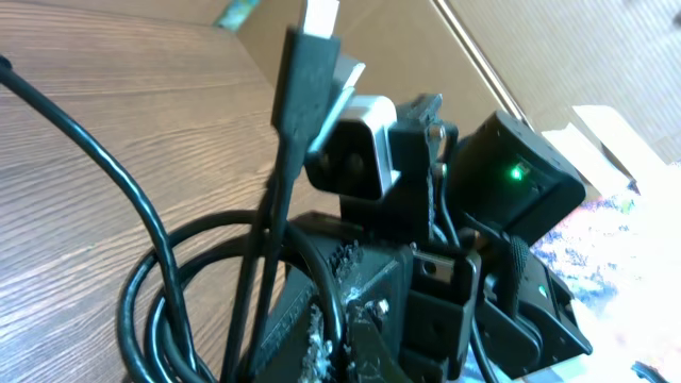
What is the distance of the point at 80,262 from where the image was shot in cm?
39.7

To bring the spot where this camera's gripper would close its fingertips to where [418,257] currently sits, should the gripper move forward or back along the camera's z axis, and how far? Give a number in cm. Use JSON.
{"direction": "forward", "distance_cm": 6.5}

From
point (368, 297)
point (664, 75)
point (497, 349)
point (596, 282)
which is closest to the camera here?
point (368, 297)

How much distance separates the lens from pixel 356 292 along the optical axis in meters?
0.132

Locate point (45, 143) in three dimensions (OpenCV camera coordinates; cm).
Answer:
(-37.4, -6.2, 43.2)

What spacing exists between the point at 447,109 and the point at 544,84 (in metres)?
0.189

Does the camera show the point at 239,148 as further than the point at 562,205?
Yes

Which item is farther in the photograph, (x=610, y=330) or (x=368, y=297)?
(x=610, y=330)

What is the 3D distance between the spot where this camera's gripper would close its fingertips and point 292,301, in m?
0.039

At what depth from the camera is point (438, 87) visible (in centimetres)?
75.2

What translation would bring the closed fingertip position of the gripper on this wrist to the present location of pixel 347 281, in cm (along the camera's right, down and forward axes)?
(0.3, 0.2, 4.2)

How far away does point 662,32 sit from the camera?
0.596 m

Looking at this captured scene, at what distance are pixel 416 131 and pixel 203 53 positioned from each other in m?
0.763

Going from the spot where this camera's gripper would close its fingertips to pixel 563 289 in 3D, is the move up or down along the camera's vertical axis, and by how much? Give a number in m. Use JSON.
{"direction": "down", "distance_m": 0.035}

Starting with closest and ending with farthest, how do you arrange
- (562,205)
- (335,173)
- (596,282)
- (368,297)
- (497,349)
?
(368,297), (335,173), (562,205), (497,349), (596,282)

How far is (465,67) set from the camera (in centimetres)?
72.1

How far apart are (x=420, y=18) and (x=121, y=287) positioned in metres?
0.716

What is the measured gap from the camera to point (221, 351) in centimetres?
46.6

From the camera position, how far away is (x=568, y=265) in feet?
2.559

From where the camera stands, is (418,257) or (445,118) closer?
(418,257)

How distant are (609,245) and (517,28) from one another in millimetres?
495

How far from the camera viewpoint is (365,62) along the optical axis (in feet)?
2.608

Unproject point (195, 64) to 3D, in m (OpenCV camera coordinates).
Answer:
(-0.307, -0.268, 0.723)

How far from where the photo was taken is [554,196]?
194 mm

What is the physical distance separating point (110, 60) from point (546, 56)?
0.788m

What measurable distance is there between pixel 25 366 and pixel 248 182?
16.02 inches

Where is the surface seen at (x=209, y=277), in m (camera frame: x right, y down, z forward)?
(-0.194, 0.125, 0.506)
